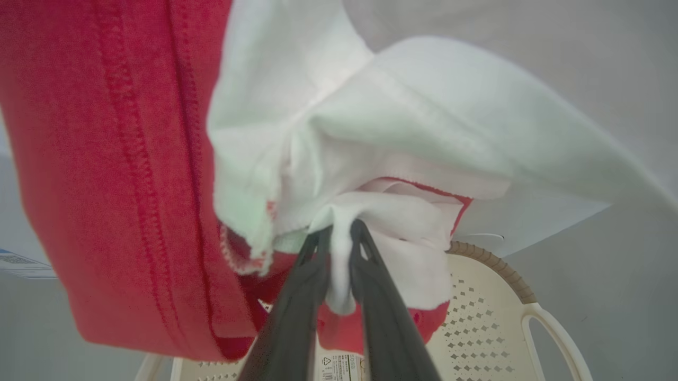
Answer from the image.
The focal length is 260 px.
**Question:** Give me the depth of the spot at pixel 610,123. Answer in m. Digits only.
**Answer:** 0.139

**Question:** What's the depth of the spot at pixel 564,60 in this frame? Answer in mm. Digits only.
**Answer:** 108

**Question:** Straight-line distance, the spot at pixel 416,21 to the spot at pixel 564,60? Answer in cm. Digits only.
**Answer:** 6.9

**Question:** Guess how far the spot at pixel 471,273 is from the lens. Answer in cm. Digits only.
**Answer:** 21.4

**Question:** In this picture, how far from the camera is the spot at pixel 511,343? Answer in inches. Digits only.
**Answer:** 7.6

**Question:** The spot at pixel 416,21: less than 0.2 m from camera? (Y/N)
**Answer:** Y

